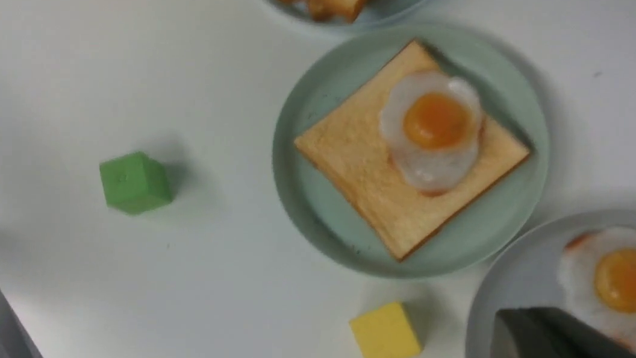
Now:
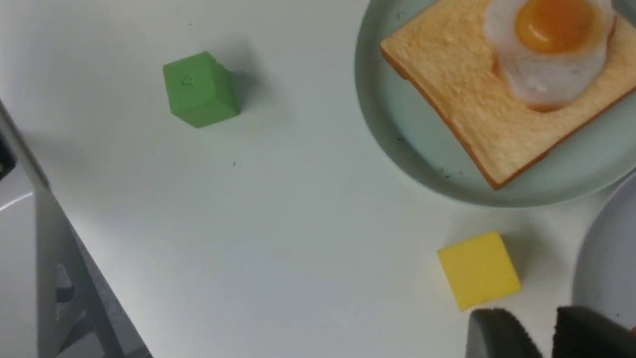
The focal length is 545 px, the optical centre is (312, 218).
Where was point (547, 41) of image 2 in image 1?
[429, 138]
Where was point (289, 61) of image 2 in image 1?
[217, 154]
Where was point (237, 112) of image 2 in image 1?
[170, 200]
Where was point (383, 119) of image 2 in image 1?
[300, 203]
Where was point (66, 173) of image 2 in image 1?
[7, 261]
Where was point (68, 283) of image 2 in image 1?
out of view
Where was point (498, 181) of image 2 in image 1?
[399, 256]
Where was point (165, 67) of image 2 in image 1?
[101, 165]
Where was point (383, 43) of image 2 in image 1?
[296, 140]
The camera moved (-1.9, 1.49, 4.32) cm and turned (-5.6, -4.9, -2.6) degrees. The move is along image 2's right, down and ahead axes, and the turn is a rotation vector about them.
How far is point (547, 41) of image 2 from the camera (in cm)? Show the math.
Match in image 1: (429, 138)
Lens distortion: small
Corrected for the turn = (429, 138) rotated by (5.6, 4.9, 2.6) degrees = (487, 87)
Shift in x = 487 - 547 = -60 px
Pixels from centre = 487 - 312 = 175 px
Depth = (focal length × move right - pixels from centre × move ahead) / shift = (545 × (-1.9) - 175 × 4.32) / (-60) = (-1035.5 - 756) / (-60) = -1791.5 / (-60) = 29.9 cm
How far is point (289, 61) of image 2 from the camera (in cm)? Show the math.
Match in image 1: (217, 154)
Lens distortion: small
Corrected for the turn = (217, 154) rotated by (5.6, 4.9, 2.6) degrees = (267, 97)
Shift in y = 97 - 61 = 36 px
Pixels from centre = 97 - 218 = -121 px
Depth = (focal length × move down - pixels from centre × move ahead) / shift = (545 × 1.49 - (-121) × 4.32) / 36 = (812.05 - (-522.72)) / 36 = 1334.77 / 36 = 37.1 cm
